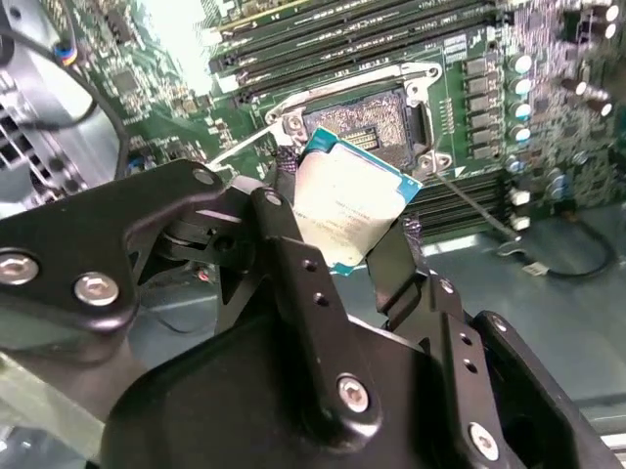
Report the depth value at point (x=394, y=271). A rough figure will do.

Approximately 0.14 meters.

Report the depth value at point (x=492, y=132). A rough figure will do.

Approximately 0.23 meters.

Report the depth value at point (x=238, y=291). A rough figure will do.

Approximately 0.10 meters.

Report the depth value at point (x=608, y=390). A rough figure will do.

Approximately 0.17 meters.

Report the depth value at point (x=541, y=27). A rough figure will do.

Approximately 0.20 meters.

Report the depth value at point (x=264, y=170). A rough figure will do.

Approximately 0.25 meters.

